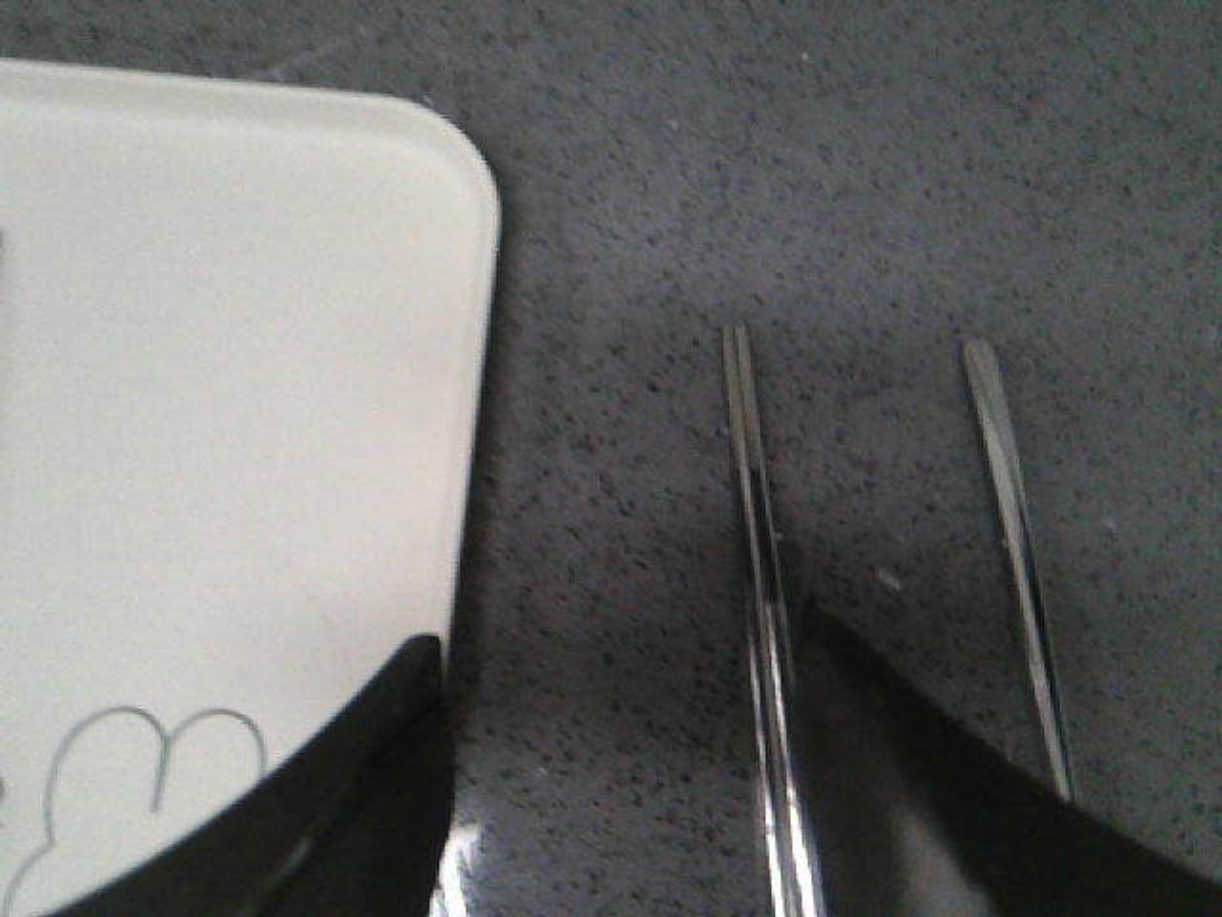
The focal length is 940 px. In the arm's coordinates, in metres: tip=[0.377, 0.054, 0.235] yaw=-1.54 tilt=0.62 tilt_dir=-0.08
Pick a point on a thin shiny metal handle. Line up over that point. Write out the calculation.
Thin shiny metal handle: pixel (795, 877)
Where the gripper would land: (591, 688)
Offset right in the image ≈ 0.048 m
Offset up in the image ≈ -0.044 m
Image right, in the arm's axes = (cos(yaw), sin(yaw)) = (cos(-1.54), sin(-1.54)) = (0.031, -1.000)
Image up, in the arm's axes = (-sin(yaw), cos(yaw)) = (1.000, 0.031)
Move = offset right × image right + offset up × image up = 0.048 × (0.031, -1.000) + (-0.044) × (1.000, 0.031) = (-0.043, -0.049) m
Target = tip + move = (0.377, 0.054) + (-0.043, -0.049) = (0.334, 0.005) m
Distance to move = √((-0.043)² + (-0.049)²) = 0.065 m
Lined up before moving (within 0.02 m)? 0.065 ≥ 0.02, so no
